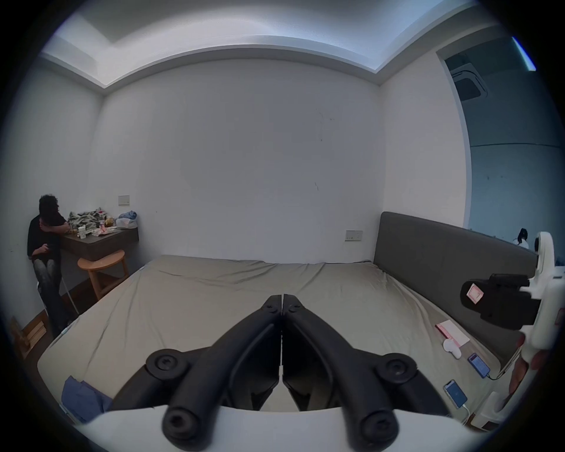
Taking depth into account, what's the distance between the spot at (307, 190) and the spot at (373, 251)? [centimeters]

85.9

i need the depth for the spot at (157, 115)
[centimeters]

100.5

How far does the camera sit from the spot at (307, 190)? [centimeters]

127.4

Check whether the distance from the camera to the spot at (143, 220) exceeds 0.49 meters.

Yes

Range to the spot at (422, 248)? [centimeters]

85.3

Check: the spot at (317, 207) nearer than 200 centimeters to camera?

Yes

